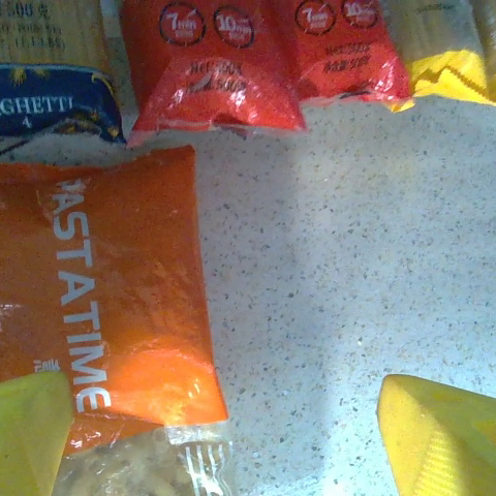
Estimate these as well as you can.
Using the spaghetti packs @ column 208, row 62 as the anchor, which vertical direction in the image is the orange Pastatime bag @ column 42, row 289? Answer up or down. down
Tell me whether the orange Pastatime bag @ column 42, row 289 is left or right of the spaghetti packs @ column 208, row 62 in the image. left
